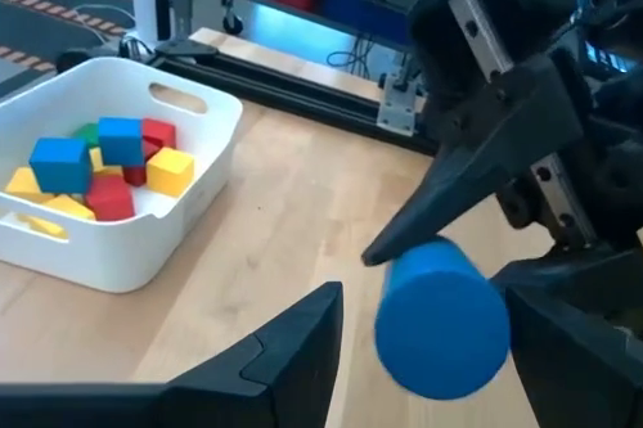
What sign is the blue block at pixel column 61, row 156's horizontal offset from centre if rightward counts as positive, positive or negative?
Negative.
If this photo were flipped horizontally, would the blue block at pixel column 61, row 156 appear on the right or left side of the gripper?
Right.
